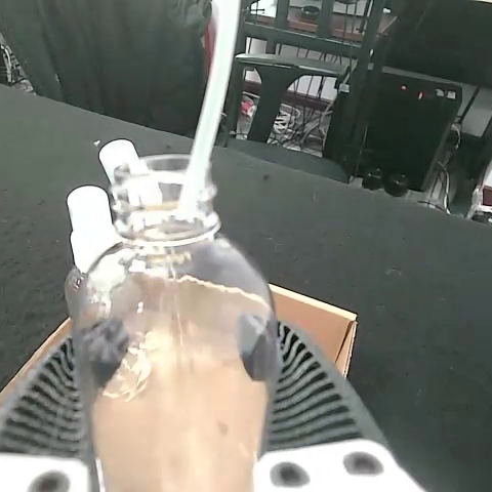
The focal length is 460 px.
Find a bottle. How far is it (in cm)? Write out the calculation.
Pixel: (174, 333)
Opposite edges: (75, 323), (276, 323)
Apparent size = 276 - 75 = 201 px
Real size ≈ 4.5 cm
Depth = focal length × real size / apparent size = 460 × 4.5 / 201 = 10.3 cm
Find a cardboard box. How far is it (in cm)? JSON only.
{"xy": [329, 325], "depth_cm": 33.4}
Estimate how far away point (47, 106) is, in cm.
64.3
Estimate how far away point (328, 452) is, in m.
0.078
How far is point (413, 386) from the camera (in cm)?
35.9
